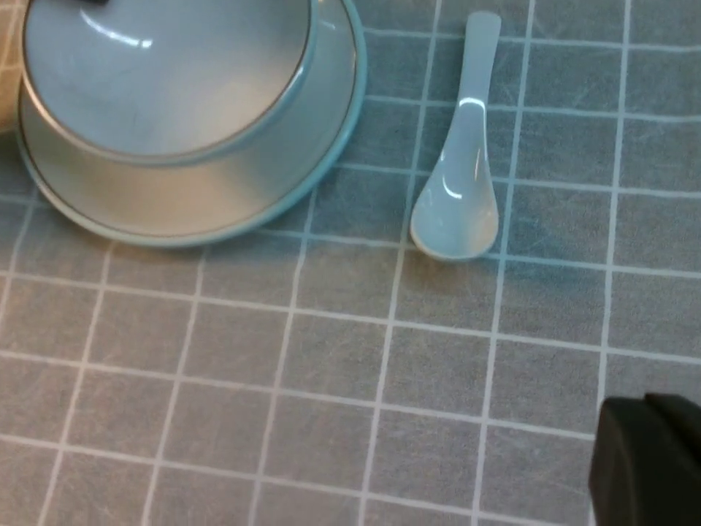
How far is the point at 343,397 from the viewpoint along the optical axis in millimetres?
304

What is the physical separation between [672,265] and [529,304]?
6.7cm

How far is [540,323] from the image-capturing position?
29.7 centimetres

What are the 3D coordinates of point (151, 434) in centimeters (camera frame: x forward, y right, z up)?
(31.6, -9.2, -8.0)

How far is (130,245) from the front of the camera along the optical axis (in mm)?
344

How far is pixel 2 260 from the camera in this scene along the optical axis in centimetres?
35.4

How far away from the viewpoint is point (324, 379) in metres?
0.308

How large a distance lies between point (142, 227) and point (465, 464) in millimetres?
189

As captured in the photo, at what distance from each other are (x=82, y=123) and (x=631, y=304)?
0.846 ft

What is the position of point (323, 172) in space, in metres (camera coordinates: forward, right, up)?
(0.319, -0.013, 0.043)

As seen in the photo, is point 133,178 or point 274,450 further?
point 133,178

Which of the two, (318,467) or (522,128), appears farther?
(522,128)

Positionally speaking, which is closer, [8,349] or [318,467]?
[318,467]

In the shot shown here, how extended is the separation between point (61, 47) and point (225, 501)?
0.707ft

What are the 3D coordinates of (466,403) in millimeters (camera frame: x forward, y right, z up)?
(294, 52, -63)

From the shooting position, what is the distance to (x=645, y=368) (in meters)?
0.284

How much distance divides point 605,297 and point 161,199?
0.718 ft

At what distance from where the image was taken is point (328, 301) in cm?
31.8

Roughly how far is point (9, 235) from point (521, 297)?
0.858 ft

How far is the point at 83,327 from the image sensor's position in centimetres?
33.6

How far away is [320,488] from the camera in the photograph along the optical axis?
0.968ft

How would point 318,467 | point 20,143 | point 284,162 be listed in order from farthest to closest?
1. point 20,143
2. point 284,162
3. point 318,467

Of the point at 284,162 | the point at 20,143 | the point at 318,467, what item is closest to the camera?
the point at 318,467
